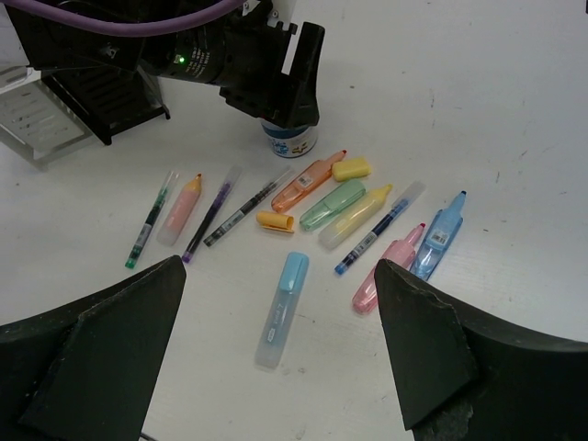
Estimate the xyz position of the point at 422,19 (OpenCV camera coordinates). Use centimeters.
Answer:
(19.4, -31.3, 54.0)

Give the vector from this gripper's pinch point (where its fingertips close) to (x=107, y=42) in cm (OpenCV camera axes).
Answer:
(-11.8, -13.9, 8.7)

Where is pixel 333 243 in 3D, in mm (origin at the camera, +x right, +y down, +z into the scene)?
(43, 19, 394)

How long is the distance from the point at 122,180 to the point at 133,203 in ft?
0.165

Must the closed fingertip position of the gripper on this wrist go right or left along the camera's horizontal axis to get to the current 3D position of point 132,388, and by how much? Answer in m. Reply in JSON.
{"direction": "left", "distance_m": 0.040}

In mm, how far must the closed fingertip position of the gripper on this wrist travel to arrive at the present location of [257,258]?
265

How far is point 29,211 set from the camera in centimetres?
52.2

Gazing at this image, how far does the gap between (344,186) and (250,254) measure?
13.4cm

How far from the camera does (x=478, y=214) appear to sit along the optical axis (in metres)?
0.382

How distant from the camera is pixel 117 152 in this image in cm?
54.1

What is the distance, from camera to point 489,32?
50.0 cm

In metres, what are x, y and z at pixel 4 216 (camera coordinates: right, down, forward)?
(-0.432, -0.015, 0.529)

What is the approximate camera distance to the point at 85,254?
18.27 inches

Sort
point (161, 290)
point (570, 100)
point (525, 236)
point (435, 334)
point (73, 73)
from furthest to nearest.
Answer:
point (73, 73) > point (570, 100) > point (525, 236) > point (161, 290) > point (435, 334)

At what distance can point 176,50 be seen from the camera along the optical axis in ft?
0.865

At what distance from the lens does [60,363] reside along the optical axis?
0.233ft

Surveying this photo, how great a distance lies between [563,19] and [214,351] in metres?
0.616

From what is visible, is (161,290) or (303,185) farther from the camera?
(303,185)

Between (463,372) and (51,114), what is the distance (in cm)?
58.8

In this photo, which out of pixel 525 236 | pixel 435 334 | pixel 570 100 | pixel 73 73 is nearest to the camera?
pixel 435 334

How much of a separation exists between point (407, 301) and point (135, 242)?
0.413 m

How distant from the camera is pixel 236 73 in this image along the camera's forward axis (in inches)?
12.56

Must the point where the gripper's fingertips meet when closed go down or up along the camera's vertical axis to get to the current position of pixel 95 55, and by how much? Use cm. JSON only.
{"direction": "up", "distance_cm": 13.1}

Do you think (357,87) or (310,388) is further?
(357,87)

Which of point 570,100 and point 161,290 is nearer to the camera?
point 161,290

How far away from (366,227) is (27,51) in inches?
12.79

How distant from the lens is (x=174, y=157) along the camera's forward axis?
51.2 cm
